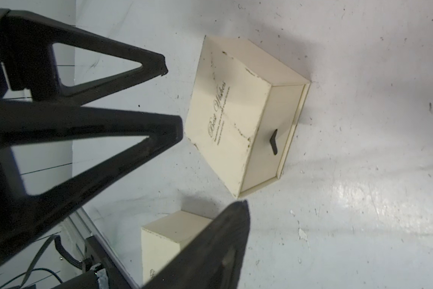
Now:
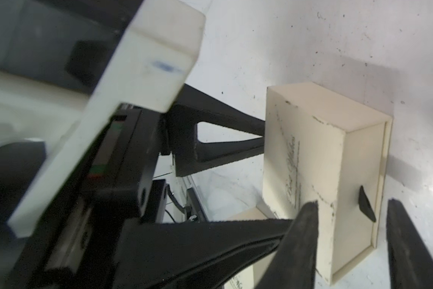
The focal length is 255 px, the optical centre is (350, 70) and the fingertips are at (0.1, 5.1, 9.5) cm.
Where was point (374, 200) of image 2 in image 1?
[284, 143]
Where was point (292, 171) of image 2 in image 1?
[217, 111]
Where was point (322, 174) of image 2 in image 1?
[245, 115]
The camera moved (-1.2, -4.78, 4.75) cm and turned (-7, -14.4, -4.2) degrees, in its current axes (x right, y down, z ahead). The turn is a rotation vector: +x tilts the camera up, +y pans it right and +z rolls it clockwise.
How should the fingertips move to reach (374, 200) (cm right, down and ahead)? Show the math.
Match in image 1: (284, 143)
Lens distortion: small
With the camera's turn undone = (284, 143) rotated by (7, 14.4, 4.2) degrees = (347, 106)
Disparity in y = 106 - 200 = -94 px
Pixels from centre = 106 - 70 = 36 px
Depth = (focal length * move down - pixels from centre * move ahead) / disparity = (255 * (-4.78) - 36 * 4.75) / (-94) = (-1218.9 - 171) / (-94) = -1389.9 / (-94) = 14.8 cm
Right of the camera ≈ 1.4 cm
Down from the camera ≈ 7.1 cm
Offset = (right, down, depth) - fingertips = (1.4, 7.1, 14.8) - (0.1, 5.1, 9.5) = (1.3, 2.0, 5.3) cm
If I closed now, would that point be between the fingertips? no
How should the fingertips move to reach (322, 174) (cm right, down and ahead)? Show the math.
Match in image 1: (245, 115)
Lens distortion: small
With the camera's turn undone = (245, 115) rotated by (7, 14.4, 4.2) degrees = (313, 76)
Disparity in y = 76 - 174 = -98 px
Pixels from centre = 76 - 70 = 6 px
Depth = (focal length * move down - pixels from centre * move ahead) / disparity = (255 * (-4.78) - 6 * 4.75) / (-98) = (-1218.9 - 28.5) / (-98) = -1247.4 / (-98) = 12.7 cm
Right of the camera ≈ -1.4 cm
Down from the camera ≈ 4.9 cm
Offset = (right, down, depth) - fingertips = (-1.4, 4.9, 12.7) - (0.1, 5.1, 9.5) = (-1.5, -0.2, 3.2) cm
If I closed now, would that point be between the fingertips? no
